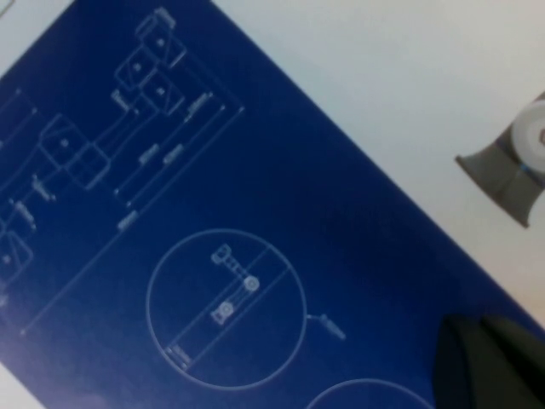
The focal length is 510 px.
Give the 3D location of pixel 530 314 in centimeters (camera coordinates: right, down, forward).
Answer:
(6.0, 2.3, 12.1)

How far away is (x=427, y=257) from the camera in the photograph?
0.408 feet

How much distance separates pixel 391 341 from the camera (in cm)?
12.4

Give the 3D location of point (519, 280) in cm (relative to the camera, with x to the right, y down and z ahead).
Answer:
(6.0, 1.6, 12.5)

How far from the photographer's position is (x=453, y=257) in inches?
4.89

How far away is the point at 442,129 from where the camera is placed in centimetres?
13.0

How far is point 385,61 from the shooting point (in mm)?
133

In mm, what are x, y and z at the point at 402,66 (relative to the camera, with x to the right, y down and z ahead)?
(33, -38, 132)

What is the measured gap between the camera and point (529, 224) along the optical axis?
0.126 m

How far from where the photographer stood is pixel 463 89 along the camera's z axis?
0.130 m

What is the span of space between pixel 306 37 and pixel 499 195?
63mm

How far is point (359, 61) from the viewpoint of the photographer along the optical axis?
13.3 centimetres

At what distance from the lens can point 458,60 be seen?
0.427 ft

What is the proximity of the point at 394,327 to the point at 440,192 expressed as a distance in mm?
35

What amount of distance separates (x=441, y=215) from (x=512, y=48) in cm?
4.5

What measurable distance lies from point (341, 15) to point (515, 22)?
0.141 feet

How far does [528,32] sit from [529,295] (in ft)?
0.211

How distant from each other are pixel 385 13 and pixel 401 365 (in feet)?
0.288
